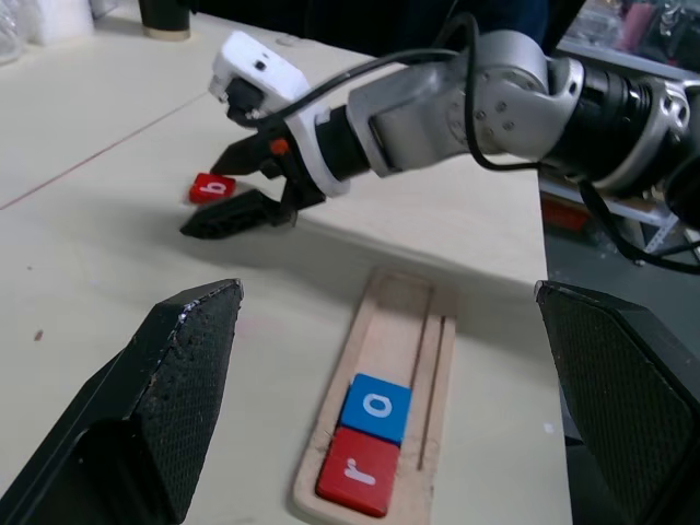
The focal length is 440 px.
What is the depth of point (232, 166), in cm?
32.1
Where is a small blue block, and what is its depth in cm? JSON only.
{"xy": [375, 410], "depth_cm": 21.5}
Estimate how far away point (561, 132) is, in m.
0.24
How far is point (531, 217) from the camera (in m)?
0.42
